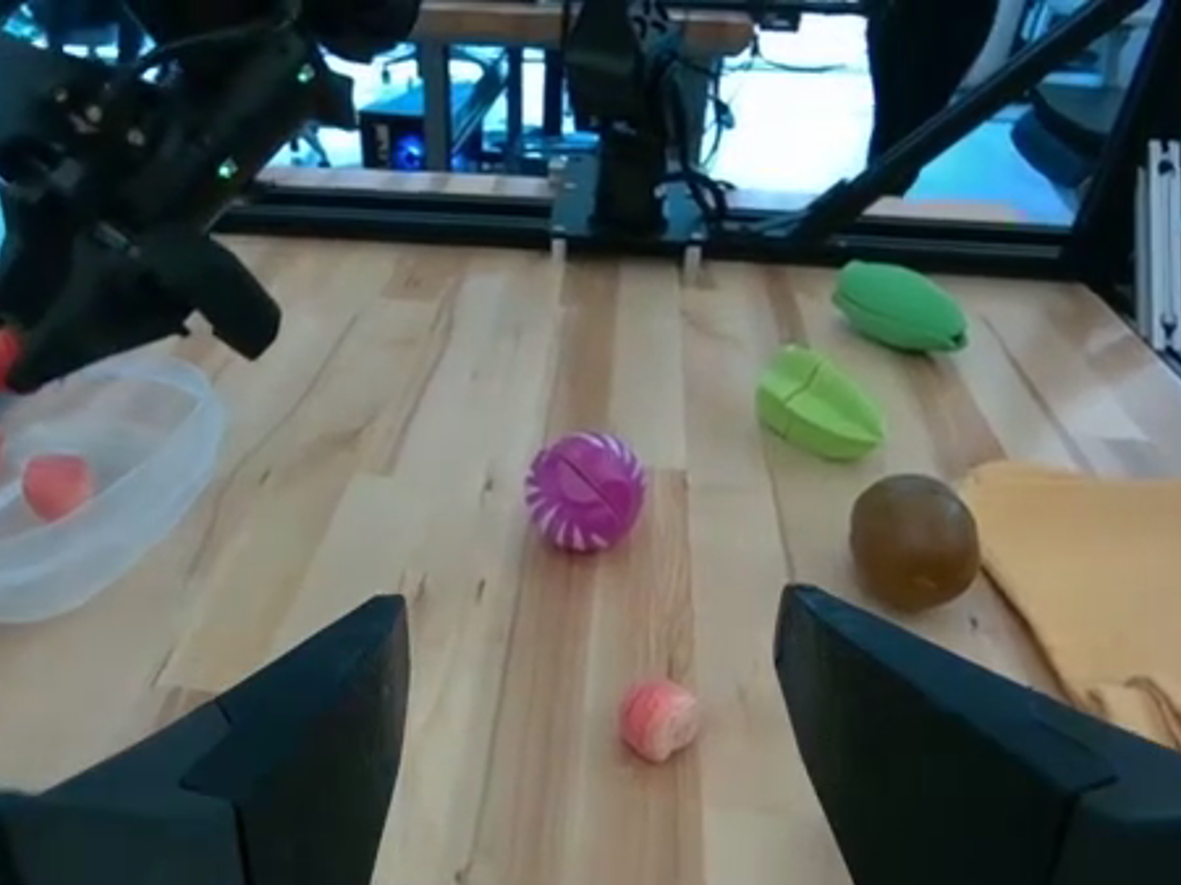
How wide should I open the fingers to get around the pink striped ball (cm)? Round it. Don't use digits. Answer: Five centimetres
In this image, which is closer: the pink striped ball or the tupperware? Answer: The pink striped ball
